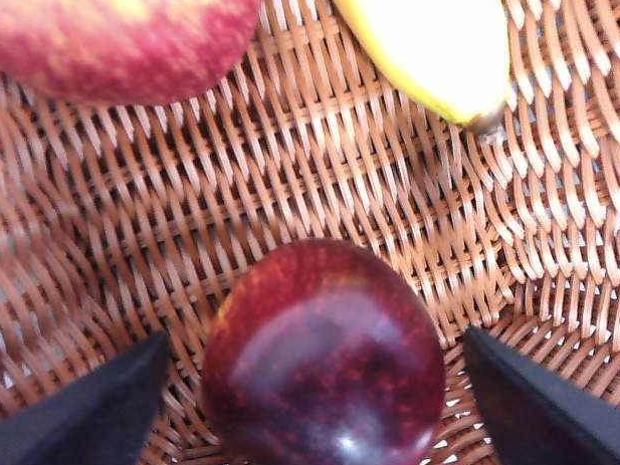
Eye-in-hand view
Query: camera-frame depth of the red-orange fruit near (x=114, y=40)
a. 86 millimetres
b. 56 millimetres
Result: a
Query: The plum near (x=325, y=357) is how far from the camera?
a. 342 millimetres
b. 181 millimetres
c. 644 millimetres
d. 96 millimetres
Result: d
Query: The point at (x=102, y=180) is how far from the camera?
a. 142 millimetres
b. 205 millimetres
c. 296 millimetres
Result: a
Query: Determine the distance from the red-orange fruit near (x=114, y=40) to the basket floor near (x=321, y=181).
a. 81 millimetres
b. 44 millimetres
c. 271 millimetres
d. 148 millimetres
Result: a
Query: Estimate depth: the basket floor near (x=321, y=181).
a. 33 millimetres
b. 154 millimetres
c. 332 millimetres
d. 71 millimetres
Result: b
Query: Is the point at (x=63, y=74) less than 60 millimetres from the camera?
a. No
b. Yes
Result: a
